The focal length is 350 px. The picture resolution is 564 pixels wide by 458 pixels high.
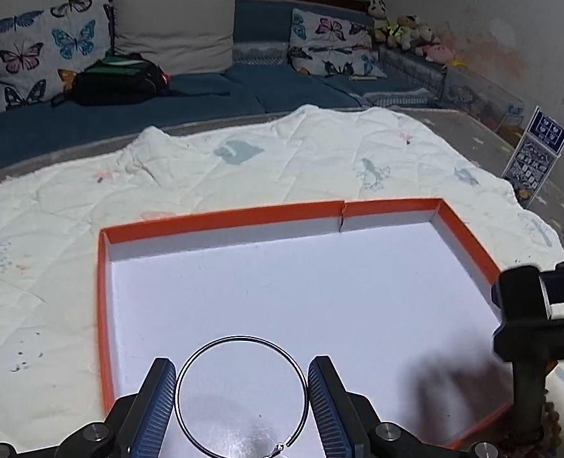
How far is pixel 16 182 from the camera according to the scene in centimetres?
27.4

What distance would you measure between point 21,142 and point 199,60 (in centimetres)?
93.1

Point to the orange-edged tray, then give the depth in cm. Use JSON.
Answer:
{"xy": [105, 333], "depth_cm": 15.8}

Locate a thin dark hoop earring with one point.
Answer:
[242, 404]

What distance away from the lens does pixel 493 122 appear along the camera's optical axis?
4.991ft

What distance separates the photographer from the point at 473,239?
0.915 ft

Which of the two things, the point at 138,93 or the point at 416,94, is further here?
the point at 416,94

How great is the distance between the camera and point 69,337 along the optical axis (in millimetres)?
173

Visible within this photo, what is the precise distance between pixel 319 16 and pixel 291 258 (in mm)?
2042

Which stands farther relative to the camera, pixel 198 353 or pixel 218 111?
pixel 218 111

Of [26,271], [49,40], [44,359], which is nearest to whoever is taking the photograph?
[44,359]

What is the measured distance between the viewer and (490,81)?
1654mm

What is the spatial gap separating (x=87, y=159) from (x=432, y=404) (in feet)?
1.224

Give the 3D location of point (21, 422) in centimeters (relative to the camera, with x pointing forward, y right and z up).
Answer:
(12.7, -14.2, -10.3)

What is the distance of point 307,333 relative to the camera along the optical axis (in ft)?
0.684

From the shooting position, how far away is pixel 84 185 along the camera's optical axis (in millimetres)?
280

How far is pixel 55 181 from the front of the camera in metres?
0.280

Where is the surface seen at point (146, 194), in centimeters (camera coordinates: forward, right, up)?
(28.1, -11.5, 3.2)

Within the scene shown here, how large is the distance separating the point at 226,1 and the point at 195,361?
183.2 centimetres
